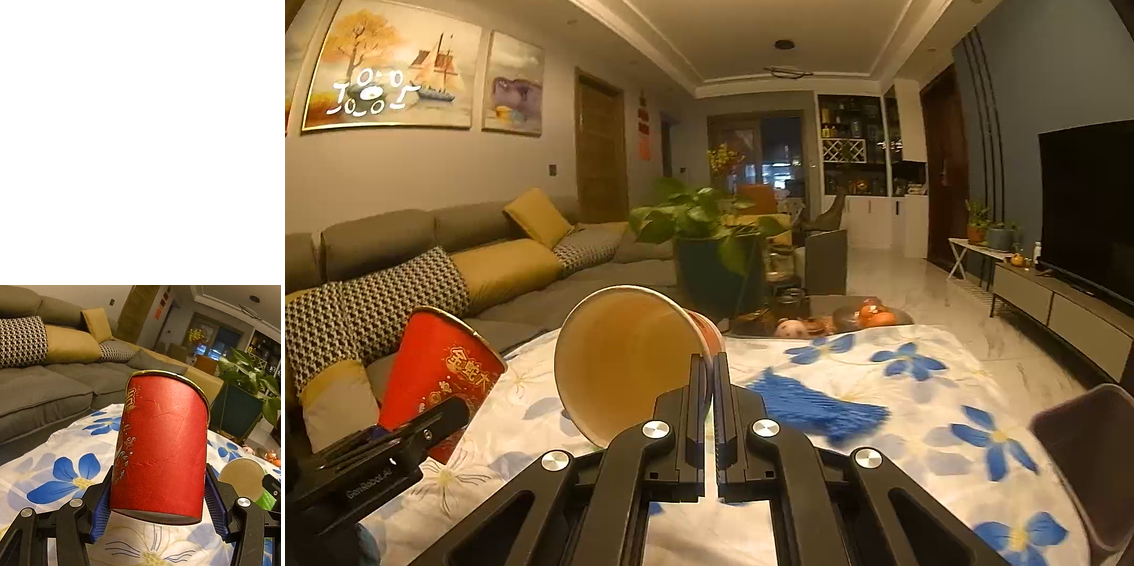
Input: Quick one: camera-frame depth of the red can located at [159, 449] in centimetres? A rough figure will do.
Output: roughly 9cm
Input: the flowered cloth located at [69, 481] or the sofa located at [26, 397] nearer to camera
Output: the flowered cloth
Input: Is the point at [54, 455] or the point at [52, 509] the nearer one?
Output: the point at [52, 509]
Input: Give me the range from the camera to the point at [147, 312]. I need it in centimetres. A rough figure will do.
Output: roughly 296cm
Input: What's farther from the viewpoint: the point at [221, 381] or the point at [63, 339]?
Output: the point at [221, 381]
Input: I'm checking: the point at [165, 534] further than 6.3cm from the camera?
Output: yes
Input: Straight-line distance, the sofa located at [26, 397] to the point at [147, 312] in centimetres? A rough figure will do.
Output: roughly 322cm
